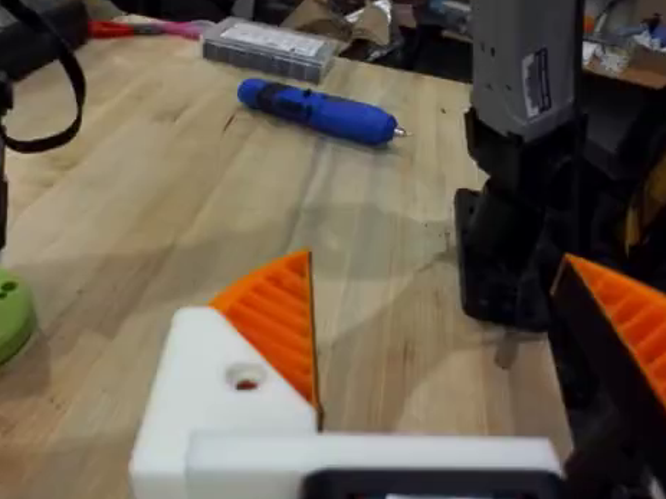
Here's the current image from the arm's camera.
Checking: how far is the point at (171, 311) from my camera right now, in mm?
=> approx. 378 mm
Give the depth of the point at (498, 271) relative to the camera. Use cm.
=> approx. 46.8 cm
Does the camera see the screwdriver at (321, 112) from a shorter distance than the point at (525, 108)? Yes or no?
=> no
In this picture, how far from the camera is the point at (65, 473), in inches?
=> approx. 10.8 in
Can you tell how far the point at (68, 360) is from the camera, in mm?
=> approx. 329 mm
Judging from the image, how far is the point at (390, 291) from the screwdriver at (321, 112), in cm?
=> approx. 28.9 cm
